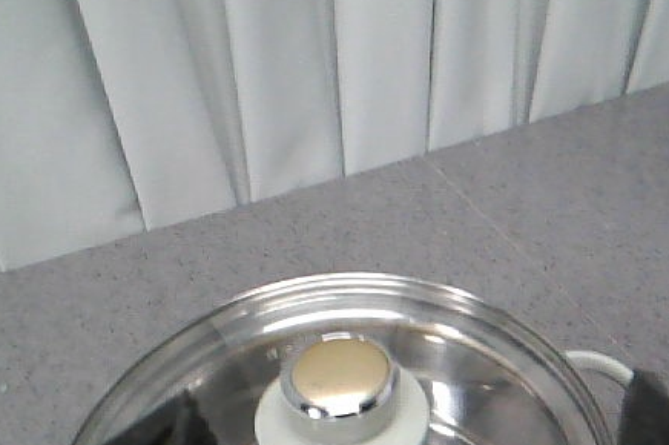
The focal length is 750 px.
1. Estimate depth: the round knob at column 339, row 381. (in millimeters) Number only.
287
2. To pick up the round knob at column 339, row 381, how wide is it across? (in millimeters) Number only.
42
